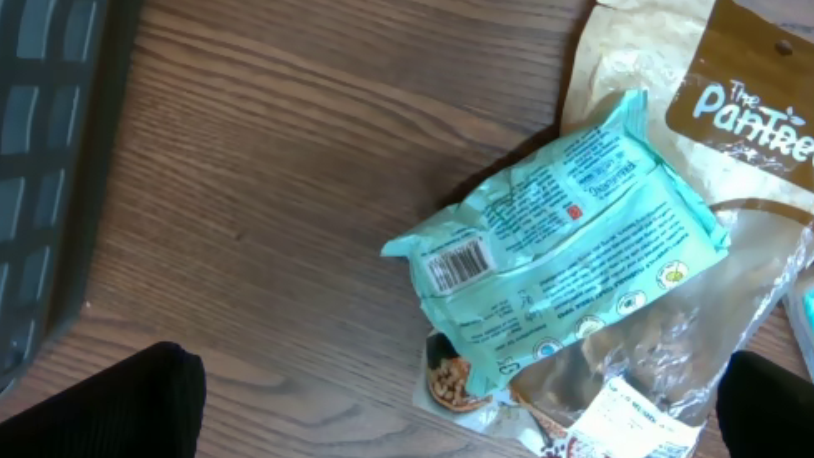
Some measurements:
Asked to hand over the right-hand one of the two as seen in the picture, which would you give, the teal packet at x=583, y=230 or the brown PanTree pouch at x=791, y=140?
the brown PanTree pouch
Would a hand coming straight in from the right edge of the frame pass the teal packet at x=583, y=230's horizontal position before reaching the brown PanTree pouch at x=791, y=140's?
no
